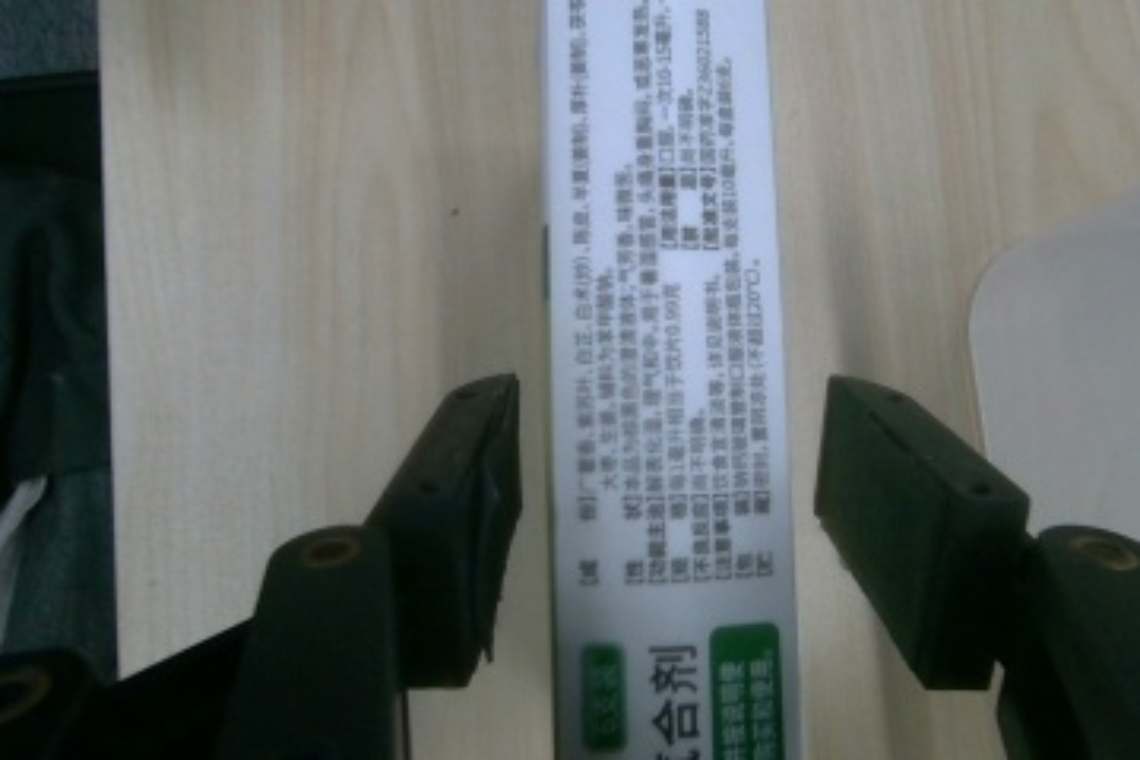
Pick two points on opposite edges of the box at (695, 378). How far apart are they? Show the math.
True span ≈ 2.6 cm
Edge pixels: (553, 382), (784, 377)
Apparent span = √((784 - 553)² + (382 - 377)²) = 231 px
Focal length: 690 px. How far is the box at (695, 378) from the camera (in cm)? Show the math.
Depth = focal length · true span / apparent span = 690 · 2.6 / 231 = 7.8 cm
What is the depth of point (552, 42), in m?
0.077
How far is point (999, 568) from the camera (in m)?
0.069
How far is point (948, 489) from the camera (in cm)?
7.0
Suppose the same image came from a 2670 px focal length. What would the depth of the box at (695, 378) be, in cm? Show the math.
Depth = focal length · true span / apparent span = 2670 · 2.6 / 231 = 30.1 cm
